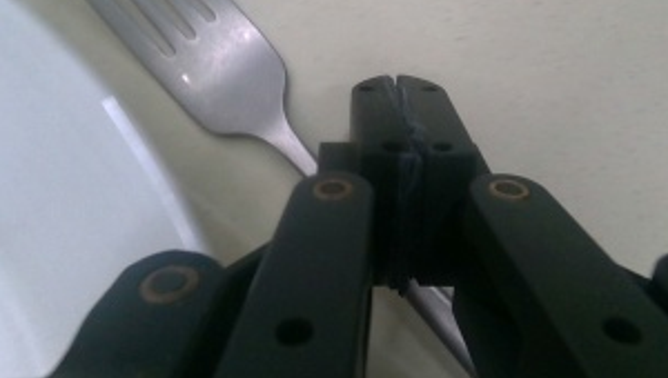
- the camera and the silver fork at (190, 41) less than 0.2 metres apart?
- Yes
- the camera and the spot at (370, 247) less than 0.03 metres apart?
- No
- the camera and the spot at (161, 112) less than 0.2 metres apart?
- Yes
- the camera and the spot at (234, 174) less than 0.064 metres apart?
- No
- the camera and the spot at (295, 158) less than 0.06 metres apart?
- No
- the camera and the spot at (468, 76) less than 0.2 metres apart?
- Yes
